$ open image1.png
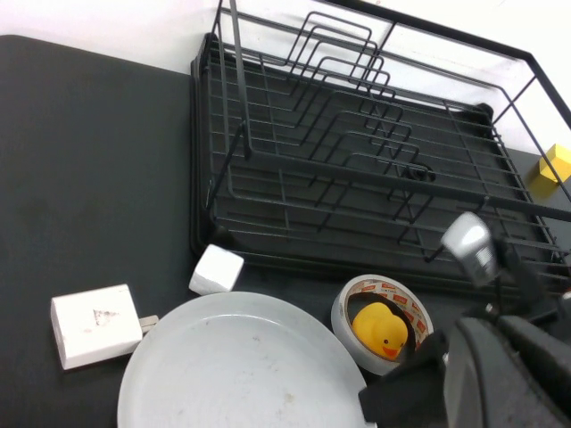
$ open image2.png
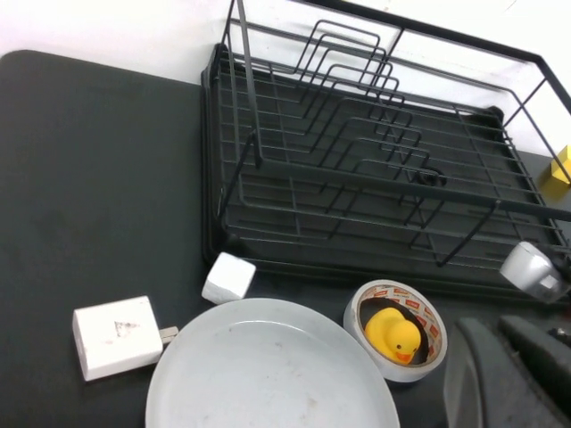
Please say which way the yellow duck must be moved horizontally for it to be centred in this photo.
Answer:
left
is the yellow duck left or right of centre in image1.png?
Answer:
right
